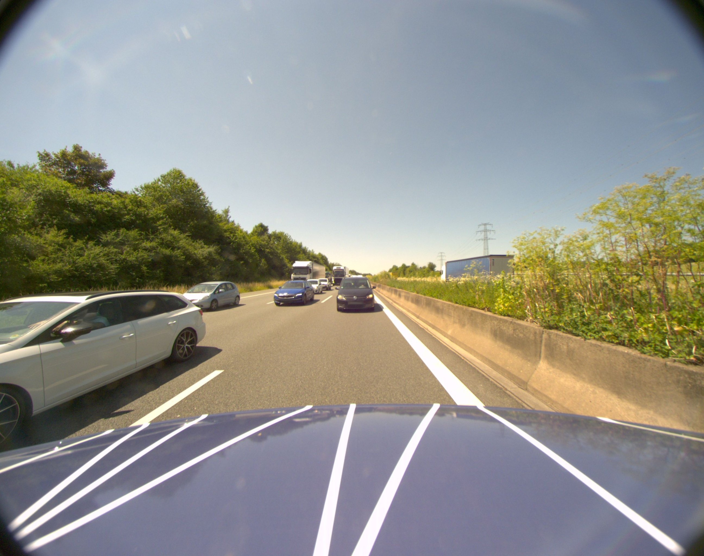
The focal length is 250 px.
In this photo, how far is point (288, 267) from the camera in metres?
61.0

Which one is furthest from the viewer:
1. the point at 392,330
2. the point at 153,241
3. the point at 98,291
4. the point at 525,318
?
the point at 153,241

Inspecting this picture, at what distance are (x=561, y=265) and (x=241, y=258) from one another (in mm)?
41798

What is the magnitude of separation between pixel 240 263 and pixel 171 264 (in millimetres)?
11529

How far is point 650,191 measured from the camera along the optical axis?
8.52 feet

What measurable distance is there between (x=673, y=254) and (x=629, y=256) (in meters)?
0.55

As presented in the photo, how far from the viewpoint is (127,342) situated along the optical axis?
3.66 metres

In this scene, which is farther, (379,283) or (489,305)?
(379,283)

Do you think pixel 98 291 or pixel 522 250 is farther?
pixel 98 291

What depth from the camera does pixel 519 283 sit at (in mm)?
4034

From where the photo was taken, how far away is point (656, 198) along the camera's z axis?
2.56 metres

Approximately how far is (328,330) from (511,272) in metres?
5.53

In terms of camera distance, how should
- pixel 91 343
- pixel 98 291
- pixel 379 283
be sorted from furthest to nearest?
pixel 379 283 > pixel 98 291 > pixel 91 343

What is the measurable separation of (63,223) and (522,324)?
2592 centimetres

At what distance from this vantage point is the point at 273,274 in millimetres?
53115

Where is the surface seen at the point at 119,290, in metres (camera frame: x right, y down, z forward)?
(-16.23, 0.66, 17.18)

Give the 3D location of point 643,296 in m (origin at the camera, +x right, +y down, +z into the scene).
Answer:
(3.03, 0.17, 2.59)

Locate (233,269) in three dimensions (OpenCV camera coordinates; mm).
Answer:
(-16206, -1555, 33424)

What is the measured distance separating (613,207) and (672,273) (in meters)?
1.00

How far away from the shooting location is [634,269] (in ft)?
8.00

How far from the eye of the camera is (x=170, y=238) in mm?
22778

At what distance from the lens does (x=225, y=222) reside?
121ft
